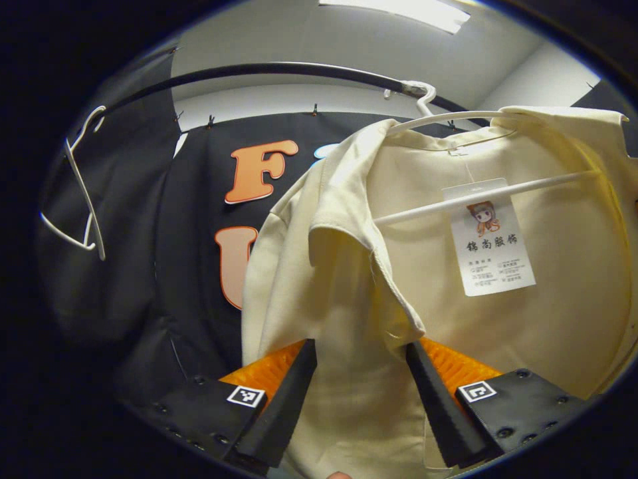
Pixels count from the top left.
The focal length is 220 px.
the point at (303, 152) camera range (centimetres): 80.7
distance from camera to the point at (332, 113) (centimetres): 89.0
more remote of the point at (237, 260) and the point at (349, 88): point at (349, 88)
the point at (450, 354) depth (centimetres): 8.8
